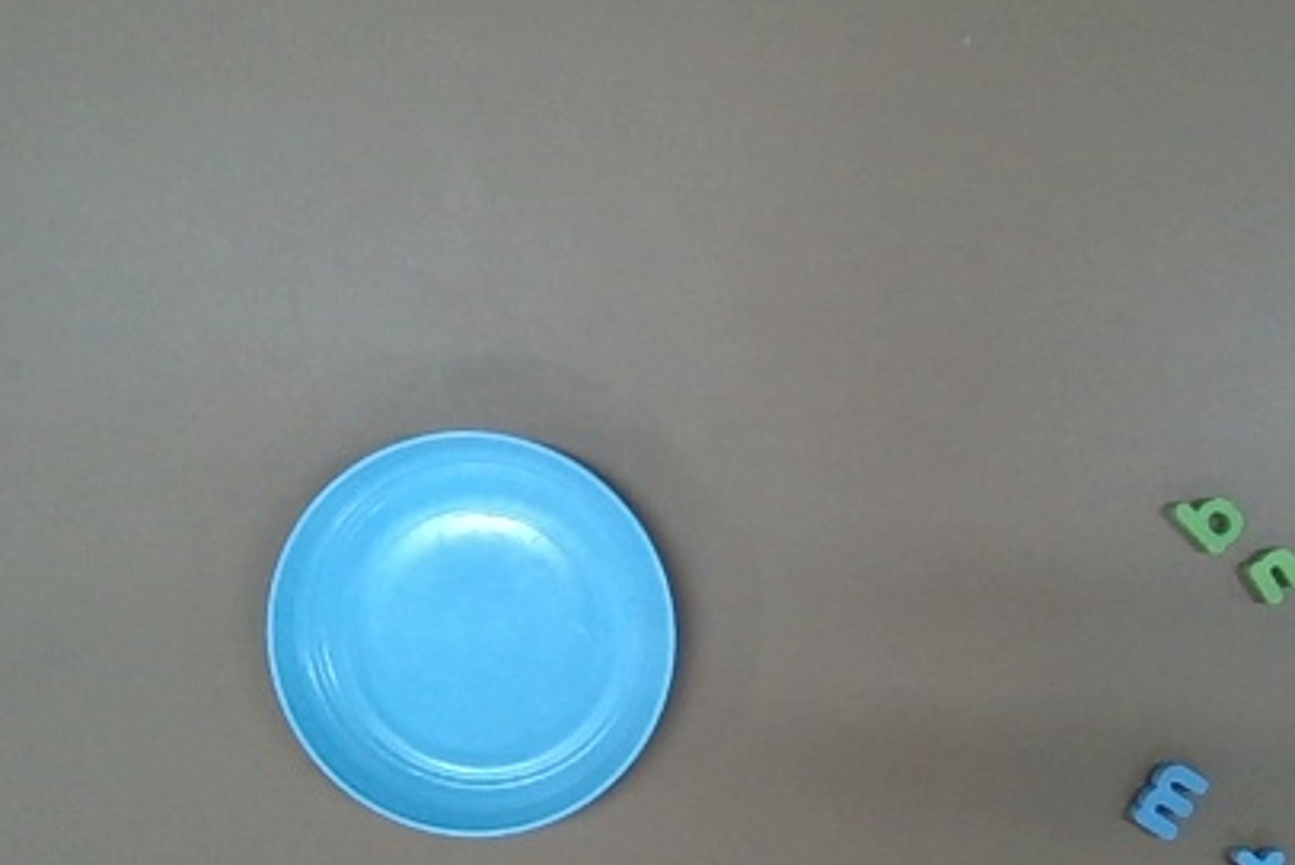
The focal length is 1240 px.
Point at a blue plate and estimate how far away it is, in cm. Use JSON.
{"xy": [473, 614], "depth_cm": 61.8}
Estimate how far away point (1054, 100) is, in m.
0.598
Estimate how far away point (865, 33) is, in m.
0.596
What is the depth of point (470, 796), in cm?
61.9
